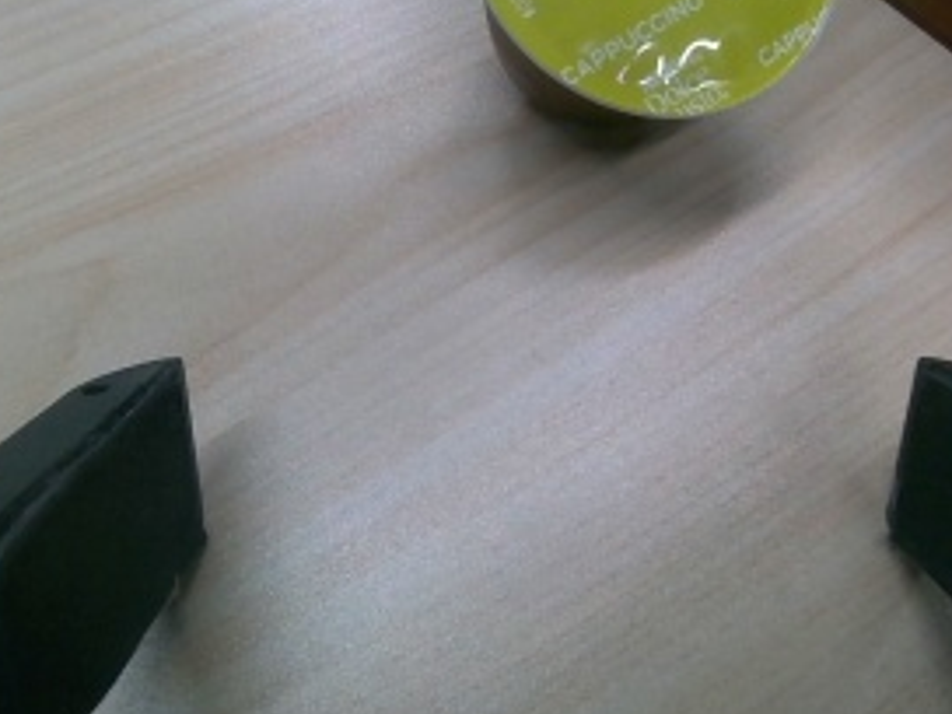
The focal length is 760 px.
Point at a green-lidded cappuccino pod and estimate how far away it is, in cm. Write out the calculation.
Pixel: (659, 15)
Edge pixels: (495, 21), (824, 21)
Size in pixels = 824 - 495 = 329 px
True size ≈ 4.6 cm
Distance = focal length · true size / size in pixels = 760 · 4.6 / 329 = 10.6 cm
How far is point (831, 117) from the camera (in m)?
0.133
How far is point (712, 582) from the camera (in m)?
0.100
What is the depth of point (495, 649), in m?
0.097
